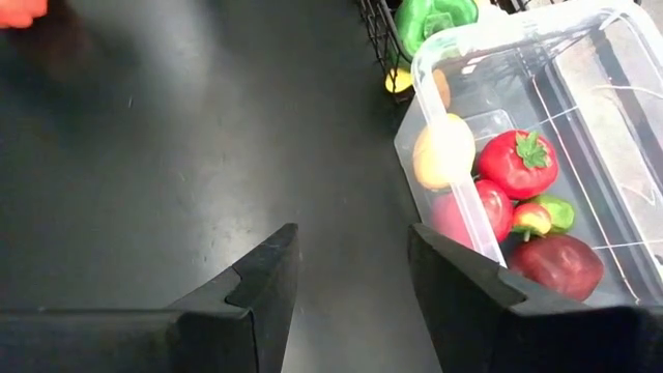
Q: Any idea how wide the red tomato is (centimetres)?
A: 6.8
